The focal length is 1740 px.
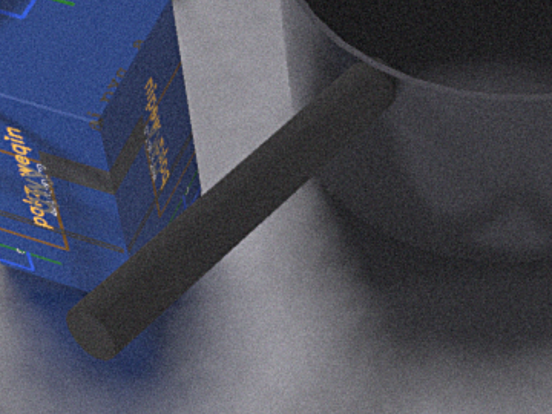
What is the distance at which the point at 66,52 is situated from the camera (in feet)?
2.21

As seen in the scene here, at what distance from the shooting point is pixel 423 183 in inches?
28.52

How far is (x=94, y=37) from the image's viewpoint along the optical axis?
67.8 cm

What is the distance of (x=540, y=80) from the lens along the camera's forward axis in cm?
81.4

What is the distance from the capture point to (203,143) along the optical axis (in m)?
0.81

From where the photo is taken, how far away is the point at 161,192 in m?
0.74

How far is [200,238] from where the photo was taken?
0.61 metres

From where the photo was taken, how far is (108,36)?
2.223ft

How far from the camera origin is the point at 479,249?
2.470 feet
